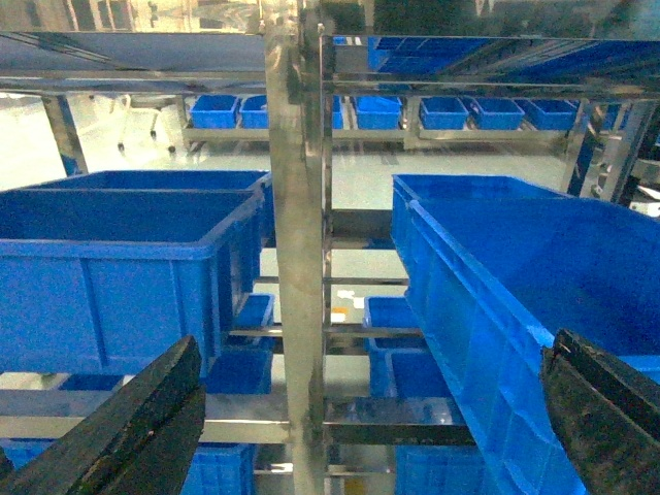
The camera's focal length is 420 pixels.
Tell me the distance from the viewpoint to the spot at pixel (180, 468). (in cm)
About 9.0 centimetres.
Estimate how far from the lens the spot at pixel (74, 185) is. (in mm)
About 958 millimetres.
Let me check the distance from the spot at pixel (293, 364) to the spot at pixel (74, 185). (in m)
About 0.834 metres.
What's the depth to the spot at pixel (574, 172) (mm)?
About 1066 millimetres.
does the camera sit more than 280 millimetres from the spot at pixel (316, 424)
Yes.
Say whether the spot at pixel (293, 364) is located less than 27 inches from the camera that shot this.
Yes.
